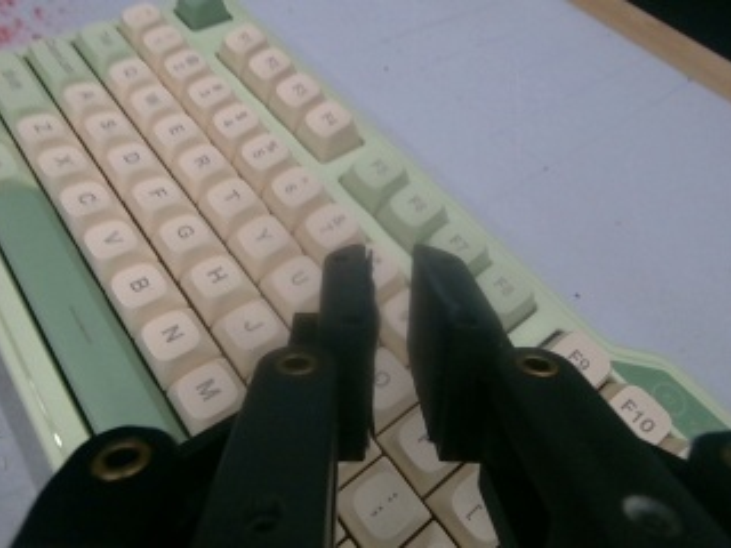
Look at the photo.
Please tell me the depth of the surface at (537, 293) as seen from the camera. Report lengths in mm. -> 157 millimeters
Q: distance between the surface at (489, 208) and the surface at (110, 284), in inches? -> 6.1 inches
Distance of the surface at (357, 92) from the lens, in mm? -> 252 millimeters
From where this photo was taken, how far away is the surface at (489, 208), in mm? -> 220 millimeters
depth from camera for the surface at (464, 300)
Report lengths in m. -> 0.086 meters
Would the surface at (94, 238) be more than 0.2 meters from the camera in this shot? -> no
